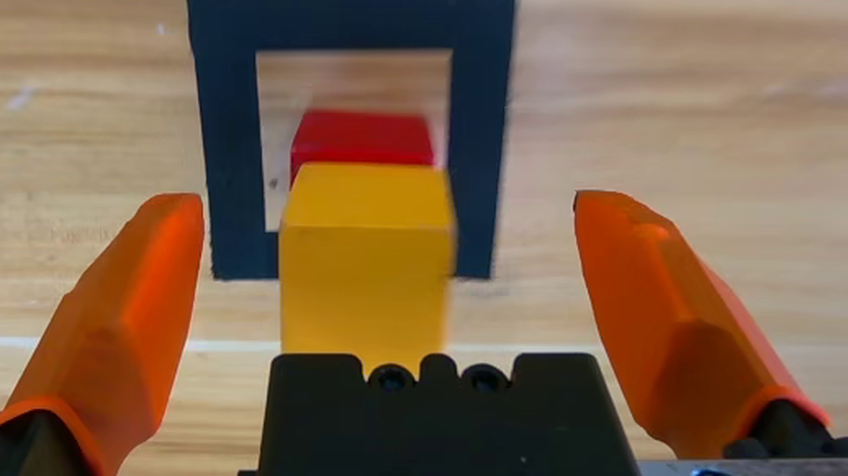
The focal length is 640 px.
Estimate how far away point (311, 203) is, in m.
0.150
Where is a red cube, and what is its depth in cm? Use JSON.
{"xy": [362, 138], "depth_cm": 20.1}
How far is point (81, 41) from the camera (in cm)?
20.5
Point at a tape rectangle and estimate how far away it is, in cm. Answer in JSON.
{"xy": [221, 134], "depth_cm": 21.5}
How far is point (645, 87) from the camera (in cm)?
20.7
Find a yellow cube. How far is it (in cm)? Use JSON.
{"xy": [365, 265], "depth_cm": 14.2}
